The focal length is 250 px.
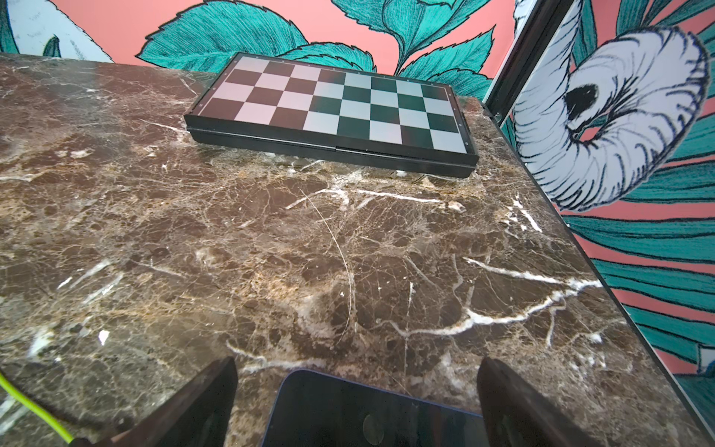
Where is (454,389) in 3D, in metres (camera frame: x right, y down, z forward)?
(0.061, 0.091, 0.152)

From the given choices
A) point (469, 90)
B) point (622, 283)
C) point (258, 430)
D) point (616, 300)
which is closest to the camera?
point (258, 430)

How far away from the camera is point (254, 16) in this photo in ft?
1.091

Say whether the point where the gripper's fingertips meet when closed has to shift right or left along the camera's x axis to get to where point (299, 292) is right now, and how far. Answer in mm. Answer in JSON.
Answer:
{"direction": "left", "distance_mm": 39}

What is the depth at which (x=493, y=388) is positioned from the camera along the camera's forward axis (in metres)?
0.084

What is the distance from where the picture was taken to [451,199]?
0.251 metres

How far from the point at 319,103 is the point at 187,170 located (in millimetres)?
143

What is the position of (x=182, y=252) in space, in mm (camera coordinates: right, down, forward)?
(-125, 16, 182)

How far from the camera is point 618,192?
10.44 inches

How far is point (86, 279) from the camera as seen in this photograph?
0.536 feet

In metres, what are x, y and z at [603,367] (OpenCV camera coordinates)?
(0.171, 0.088, 0.171)

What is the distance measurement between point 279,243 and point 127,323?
0.331ft

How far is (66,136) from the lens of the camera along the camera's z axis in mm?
236

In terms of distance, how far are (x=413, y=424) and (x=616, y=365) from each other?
15.5cm

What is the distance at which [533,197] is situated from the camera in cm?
26.9

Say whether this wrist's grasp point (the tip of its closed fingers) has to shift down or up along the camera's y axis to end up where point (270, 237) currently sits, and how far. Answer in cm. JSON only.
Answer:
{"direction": "up", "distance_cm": 4.5}

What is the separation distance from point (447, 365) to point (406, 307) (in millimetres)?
41

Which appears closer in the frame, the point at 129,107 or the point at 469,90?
the point at 129,107

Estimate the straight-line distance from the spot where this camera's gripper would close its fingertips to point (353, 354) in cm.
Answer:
6.6

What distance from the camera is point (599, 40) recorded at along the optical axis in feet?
0.954

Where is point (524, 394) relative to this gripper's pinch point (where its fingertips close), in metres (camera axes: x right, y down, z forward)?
(0.049, -0.006, -0.023)

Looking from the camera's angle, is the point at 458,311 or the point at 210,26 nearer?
the point at 458,311

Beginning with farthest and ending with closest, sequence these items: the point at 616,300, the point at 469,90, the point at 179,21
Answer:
the point at 469,90
the point at 179,21
the point at 616,300

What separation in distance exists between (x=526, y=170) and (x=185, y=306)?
35.8cm

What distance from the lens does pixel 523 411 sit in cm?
7.0

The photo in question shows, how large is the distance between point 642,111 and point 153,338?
451 mm

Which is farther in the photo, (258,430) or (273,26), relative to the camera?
(273,26)
